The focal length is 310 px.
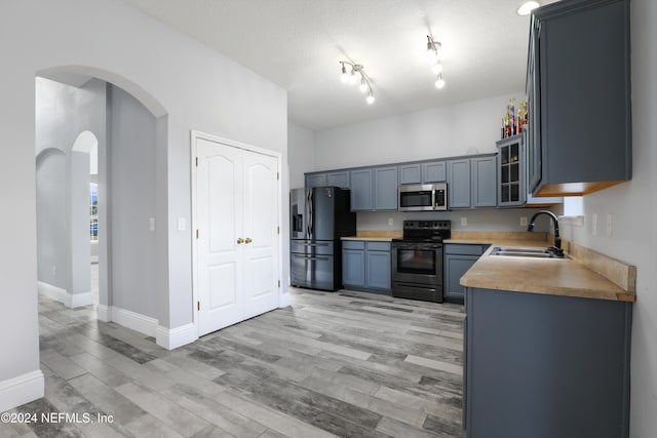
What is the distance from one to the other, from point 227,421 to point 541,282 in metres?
1.86

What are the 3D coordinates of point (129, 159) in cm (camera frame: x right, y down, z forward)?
(-217, -65, 341)

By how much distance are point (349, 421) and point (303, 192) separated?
153 inches

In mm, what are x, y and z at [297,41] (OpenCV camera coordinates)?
(-317, -1795, 3154)

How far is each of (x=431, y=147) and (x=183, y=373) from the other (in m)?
4.60

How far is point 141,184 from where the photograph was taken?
130 inches

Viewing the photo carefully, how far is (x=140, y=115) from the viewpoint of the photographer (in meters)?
3.26

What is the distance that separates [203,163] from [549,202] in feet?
11.9

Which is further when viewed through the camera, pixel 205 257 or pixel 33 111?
pixel 205 257

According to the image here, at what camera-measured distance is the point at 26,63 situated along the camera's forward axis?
207cm

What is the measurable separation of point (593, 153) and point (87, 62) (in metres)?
3.27

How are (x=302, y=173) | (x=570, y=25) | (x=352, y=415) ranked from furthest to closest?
1. (x=302, y=173)
2. (x=352, y=415)
3. (x=570, y=25)

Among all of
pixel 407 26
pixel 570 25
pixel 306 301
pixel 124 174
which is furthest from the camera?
pixel 306 301

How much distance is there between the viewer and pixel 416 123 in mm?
5273

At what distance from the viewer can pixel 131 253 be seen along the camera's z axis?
11.2ft

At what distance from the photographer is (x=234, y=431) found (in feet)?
5.72

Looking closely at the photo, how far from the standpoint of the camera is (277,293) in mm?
4164

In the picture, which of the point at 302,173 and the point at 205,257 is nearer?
the point at 205,257

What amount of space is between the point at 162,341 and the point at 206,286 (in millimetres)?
614

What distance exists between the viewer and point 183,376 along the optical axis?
2357 millimetres

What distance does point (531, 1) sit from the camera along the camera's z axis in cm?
255

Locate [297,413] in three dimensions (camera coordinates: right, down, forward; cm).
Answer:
(-19, 118, 189)
